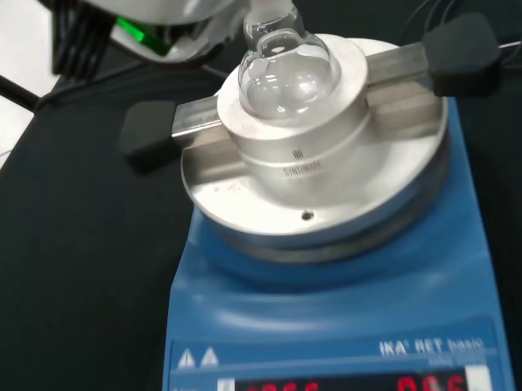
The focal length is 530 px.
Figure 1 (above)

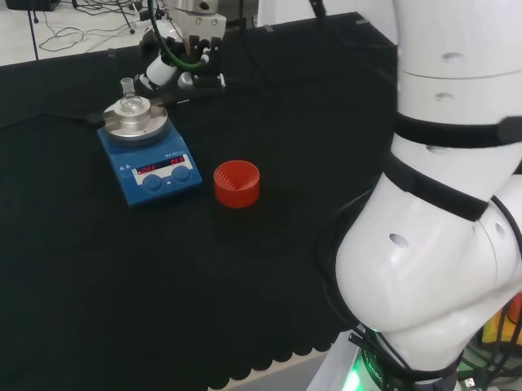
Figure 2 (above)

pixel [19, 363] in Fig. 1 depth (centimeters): 35.2
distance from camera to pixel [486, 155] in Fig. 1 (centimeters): 34.5
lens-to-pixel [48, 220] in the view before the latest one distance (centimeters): 43.4
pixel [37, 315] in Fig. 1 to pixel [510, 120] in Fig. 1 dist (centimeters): 34.6
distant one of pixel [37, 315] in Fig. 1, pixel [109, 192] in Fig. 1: pixel [109, 192] in Fig. 1
